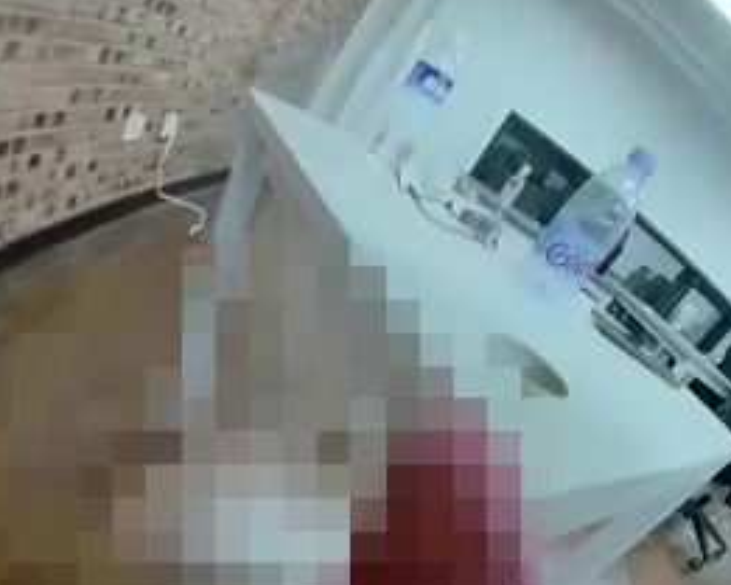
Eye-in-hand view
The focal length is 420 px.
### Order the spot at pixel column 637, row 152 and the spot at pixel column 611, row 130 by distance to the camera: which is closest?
the spot at pixel column 637, row 152

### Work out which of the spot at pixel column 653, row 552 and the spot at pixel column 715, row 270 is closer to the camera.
the spot at pixel column 653, row 552

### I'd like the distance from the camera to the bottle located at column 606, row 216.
1.3 ft

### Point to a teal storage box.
This image doesn't seem to have a teal storage box in it.

